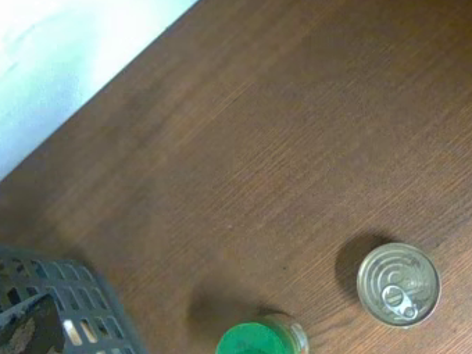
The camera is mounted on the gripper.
In 3D, how far are the fingertips from the small round metal can at (399, 278)?
34.7 cm

How far ahead along the tool axis is the green-lidded jar at (263, 353) from the TCP?
20.2 cm

how far left-right is the green-lidded jar at (263, 353) relative to the hand
left 3.0 cm

Do the fingers need to come up or go down in the wrist cam's view to aim at the green-lidded jar at (263, 353)?
down

